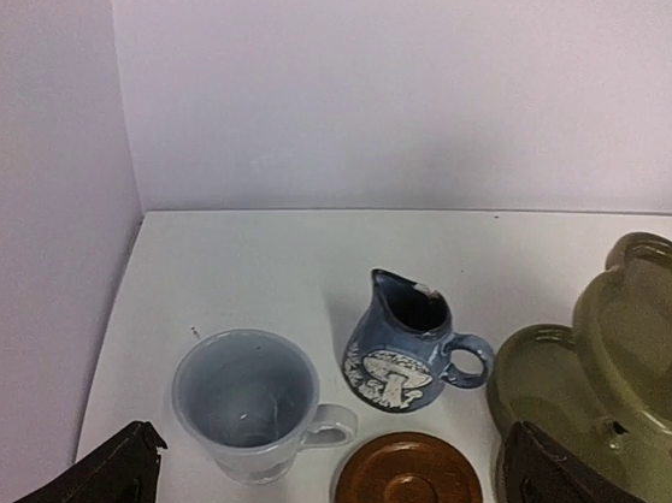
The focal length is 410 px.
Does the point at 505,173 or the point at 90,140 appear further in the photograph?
the point at 505,173

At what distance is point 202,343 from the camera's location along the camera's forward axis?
0.811 ft

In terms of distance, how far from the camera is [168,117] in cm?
43.9

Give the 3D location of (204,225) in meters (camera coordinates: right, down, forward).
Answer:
(-0.163, -0.032, 0.491)

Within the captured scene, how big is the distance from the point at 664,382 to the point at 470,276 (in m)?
0.278

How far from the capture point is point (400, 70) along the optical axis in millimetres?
439

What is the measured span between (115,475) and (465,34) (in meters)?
0.495

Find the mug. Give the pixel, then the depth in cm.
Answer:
(249, 398), 27.9 cm

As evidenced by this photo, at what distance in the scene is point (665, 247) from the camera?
0.953 feet

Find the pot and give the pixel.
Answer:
(405, 349)

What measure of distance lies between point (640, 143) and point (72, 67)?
30.62 inches

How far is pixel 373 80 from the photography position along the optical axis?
0.444 m

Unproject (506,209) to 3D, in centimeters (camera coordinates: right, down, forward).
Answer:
(26.5, -6.3, 60.0)

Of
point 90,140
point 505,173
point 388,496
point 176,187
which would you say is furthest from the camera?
point 505,173

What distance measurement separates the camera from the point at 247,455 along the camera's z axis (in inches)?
7.87

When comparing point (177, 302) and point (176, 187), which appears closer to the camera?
point (177, 302)

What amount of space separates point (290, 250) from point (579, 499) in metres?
0.425

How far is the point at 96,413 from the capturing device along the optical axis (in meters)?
0.289

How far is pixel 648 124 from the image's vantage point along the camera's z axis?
515 millimetres
